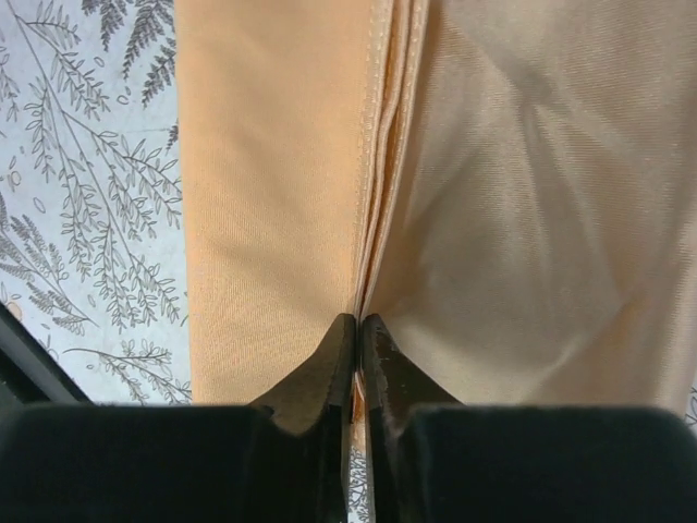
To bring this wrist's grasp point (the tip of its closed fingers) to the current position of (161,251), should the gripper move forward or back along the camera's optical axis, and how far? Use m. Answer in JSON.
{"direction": "forward", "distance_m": 0.039}

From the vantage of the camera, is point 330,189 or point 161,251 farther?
point 161,251

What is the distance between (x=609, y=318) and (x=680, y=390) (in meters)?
0.028

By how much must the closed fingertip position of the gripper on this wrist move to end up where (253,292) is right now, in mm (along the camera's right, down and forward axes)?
(-37, -9, 19)

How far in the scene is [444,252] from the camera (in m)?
0.144

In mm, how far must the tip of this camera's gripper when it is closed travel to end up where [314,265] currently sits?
26

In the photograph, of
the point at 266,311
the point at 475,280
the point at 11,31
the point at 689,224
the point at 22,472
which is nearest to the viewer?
the point at 22,472

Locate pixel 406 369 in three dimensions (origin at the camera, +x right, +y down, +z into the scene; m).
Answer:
(0.012, 0.022, 0.096)

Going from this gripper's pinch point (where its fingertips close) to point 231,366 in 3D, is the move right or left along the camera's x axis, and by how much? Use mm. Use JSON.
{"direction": "left", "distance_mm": 48}

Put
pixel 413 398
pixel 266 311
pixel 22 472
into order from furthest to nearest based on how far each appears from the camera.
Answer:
pixel 266 311
pixel 413 398
pixel 22 472

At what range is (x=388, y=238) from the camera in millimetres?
145

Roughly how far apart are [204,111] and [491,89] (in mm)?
94

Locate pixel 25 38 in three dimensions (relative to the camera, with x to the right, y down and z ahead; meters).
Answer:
(-0.128, -0.089, 0.190)

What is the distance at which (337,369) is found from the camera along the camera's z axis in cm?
9.6

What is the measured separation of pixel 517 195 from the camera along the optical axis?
132mm

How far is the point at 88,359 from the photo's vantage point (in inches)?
8.62

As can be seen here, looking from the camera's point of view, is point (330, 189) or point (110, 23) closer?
point (330, 189)

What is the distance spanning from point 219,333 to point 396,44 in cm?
11.7

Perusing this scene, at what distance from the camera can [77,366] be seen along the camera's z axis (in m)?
0.223

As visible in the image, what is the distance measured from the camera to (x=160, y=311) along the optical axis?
7.71 inches

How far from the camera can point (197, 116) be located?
16.3cm

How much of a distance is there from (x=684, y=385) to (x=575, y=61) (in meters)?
0.093

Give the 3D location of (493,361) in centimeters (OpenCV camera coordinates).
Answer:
(4.5, 3.1, 14.5)

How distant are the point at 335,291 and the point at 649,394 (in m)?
0.099

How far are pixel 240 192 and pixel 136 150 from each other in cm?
5.2

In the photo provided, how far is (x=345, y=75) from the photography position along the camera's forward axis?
14.1cm

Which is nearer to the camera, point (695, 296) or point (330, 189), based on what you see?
point (695, 296)
